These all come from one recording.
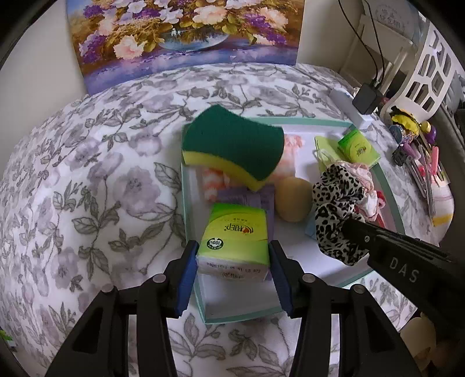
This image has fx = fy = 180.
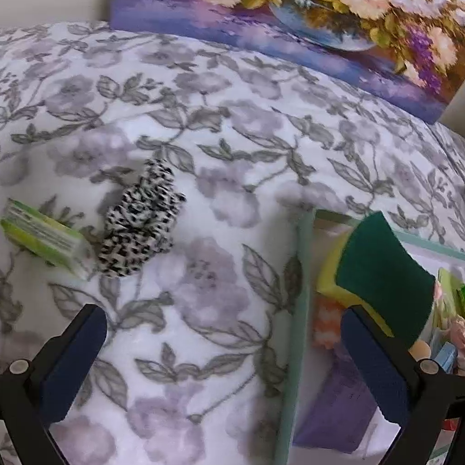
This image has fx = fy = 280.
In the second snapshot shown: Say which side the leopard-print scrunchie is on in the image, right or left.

left

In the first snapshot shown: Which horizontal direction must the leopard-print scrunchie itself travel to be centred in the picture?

left

